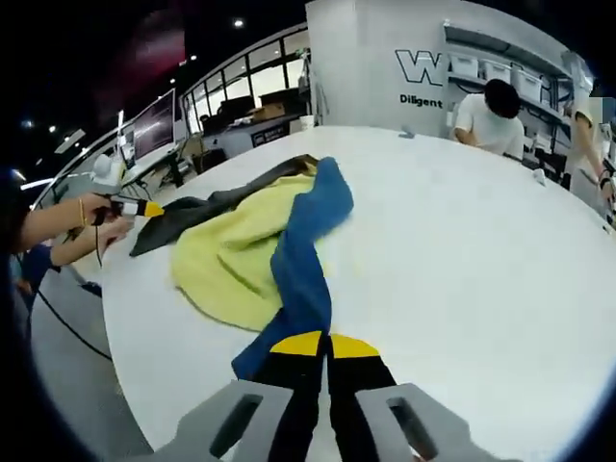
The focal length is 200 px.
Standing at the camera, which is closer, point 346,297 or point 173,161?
point 346,297

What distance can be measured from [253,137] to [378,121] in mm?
1570

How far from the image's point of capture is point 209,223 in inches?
11.60

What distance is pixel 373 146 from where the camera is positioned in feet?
1.981

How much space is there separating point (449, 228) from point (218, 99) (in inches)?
231.25

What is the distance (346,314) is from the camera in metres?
0.181

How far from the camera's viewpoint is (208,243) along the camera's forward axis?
280mm

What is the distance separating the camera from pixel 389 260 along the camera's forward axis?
0.743ft

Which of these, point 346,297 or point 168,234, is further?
point 168,234

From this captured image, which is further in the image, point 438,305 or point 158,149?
point 158,149

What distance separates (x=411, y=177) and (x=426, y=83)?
2.332 meters

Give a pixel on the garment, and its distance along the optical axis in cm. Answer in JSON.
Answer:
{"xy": [251, 251], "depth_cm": 25.8}

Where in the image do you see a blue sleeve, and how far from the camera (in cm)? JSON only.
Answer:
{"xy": [300, 251], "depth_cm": 19.0}

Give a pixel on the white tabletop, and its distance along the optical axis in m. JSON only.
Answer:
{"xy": [462, 250], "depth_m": 0.220}

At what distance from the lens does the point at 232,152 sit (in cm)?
218.8

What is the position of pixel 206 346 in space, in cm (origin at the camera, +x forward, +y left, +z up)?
(16.1, 11.1, -10.3)

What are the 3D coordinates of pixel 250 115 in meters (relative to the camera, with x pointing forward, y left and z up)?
(1.988, 0.813, 1.513)

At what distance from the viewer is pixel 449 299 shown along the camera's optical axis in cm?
17.3

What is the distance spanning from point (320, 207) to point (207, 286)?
184mm

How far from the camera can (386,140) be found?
67.7 centimetres
